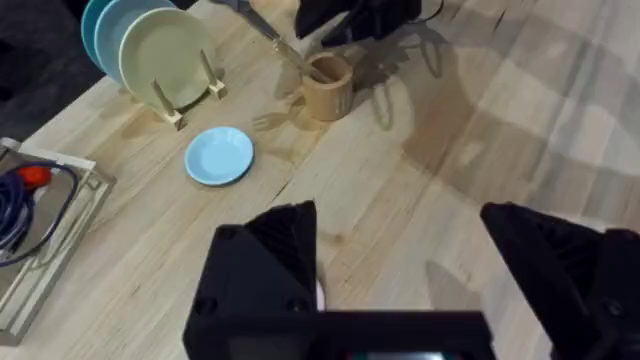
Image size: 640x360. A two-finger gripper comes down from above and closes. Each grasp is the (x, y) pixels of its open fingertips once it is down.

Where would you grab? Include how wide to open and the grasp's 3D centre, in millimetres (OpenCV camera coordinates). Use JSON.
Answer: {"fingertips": [[295, 100], [359, 76]], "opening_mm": 85, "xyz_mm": [13, -115, 437]}

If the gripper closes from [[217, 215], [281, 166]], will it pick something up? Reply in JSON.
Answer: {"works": false, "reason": "misses"}

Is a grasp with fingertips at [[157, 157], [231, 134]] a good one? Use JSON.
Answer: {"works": false, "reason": "finger_hits_object"}

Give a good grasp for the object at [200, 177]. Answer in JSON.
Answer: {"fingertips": [[184, 174], [255, 142]]}

